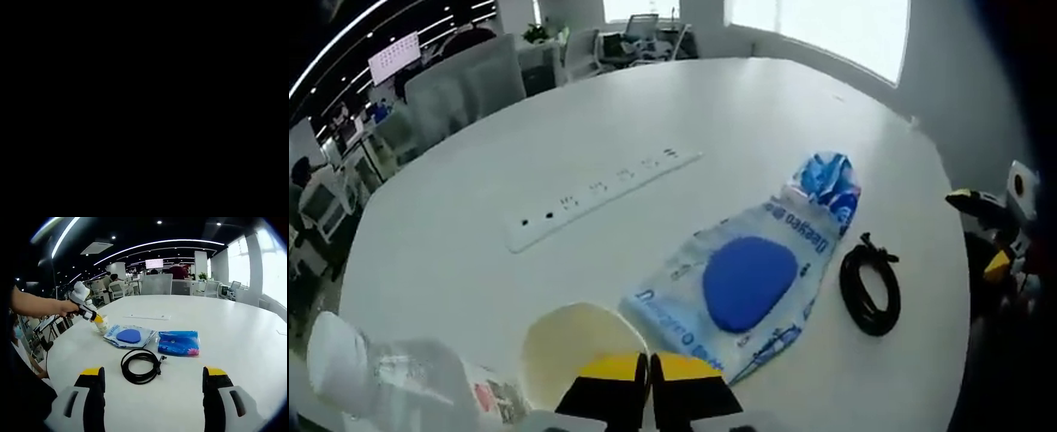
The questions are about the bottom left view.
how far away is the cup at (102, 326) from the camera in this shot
Maybe 423 millimeters.
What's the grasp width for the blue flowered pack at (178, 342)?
Best guess: 81 millimeters.
